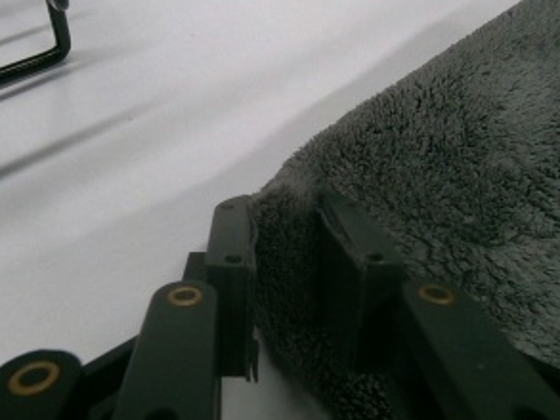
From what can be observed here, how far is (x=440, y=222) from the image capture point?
102 mm

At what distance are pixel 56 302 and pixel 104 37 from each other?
8.4 centimetres

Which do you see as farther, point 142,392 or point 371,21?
point 371,21

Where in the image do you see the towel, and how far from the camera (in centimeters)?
(486, 170), 10.8 centimeters

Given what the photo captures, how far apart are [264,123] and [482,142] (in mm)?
62

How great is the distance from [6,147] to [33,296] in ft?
0.139

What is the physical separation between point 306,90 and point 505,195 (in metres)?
0.070

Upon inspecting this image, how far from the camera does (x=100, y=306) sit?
0.100 m

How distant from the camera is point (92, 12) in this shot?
13.0cm

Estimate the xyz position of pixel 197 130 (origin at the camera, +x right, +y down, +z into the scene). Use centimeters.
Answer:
(-2.5, -2.4, 12.5)

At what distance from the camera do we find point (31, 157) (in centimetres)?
10.8

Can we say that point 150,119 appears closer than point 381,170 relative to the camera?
No

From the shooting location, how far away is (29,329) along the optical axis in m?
0.093

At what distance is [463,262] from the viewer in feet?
0.327

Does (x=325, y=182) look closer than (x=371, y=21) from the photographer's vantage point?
Yes

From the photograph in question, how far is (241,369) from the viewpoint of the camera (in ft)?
0.238

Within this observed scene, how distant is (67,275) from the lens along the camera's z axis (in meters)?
0.100

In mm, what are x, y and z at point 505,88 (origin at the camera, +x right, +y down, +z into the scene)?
(61, -33, 119)
